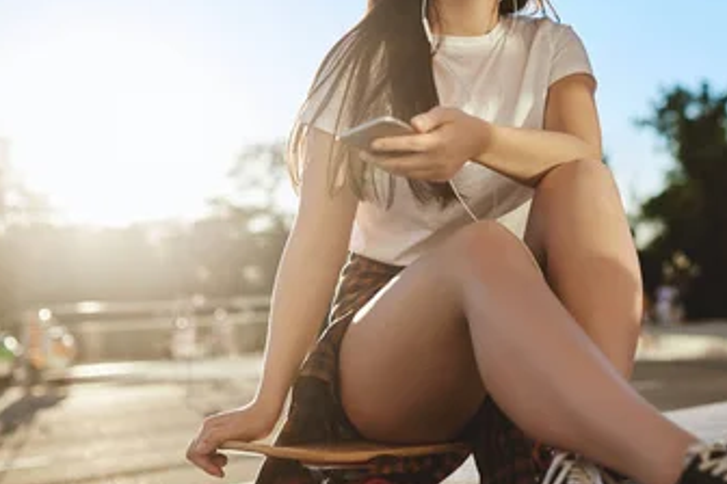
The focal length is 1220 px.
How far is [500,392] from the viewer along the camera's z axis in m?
2.00

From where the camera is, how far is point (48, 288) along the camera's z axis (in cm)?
4254

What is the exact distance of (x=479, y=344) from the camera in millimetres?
2040

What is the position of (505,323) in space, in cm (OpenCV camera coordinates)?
(23, 13, 198)

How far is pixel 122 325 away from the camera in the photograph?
1040 inches

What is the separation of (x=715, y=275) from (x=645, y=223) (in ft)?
14.1

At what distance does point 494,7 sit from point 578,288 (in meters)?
0.90

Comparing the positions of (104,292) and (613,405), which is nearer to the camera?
(613,405)

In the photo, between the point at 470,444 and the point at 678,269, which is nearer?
the point at 470,444

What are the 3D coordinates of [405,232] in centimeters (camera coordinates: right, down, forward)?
(9, -2, 259)

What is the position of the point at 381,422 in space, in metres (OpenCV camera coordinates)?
(0.04, 0.35, 2.43)

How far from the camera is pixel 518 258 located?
202 centimetres

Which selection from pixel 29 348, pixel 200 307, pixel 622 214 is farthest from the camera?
pixel 200 307

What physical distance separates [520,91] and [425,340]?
71 centimetres

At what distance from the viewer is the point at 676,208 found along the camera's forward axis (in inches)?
1570

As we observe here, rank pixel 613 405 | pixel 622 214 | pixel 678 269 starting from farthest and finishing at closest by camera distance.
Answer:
pixel 678 269 > pixel 622 214 > pixel 613 405

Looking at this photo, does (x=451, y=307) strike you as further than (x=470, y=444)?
No

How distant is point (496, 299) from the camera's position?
78.5 inches

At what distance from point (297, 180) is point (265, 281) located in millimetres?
38349

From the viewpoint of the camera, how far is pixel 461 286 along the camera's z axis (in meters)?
2.07

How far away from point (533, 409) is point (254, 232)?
42.4 m

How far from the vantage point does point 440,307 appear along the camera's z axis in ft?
7.03

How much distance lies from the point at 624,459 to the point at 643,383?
12.9m
